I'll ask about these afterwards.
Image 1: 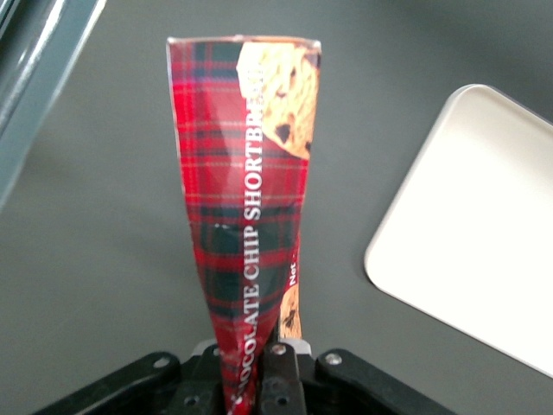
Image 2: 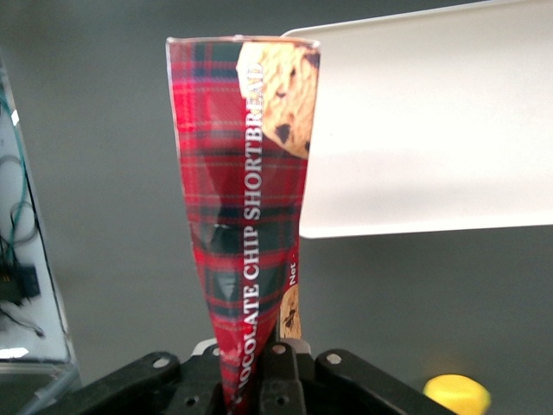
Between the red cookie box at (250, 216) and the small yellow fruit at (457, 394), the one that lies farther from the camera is the small yellow fruit.
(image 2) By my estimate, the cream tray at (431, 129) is 0.418 m from the camera.
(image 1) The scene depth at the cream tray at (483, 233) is 0.419 m.
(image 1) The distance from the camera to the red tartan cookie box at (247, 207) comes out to 0.084 m.
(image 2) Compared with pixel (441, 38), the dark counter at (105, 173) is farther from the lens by 0.100 m.
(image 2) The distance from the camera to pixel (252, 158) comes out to 0.083 m.
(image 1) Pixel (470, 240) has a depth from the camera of 0.419 m.
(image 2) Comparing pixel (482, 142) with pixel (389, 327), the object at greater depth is pixel (389, 327).
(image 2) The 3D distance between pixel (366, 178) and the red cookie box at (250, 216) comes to 0.380 m.
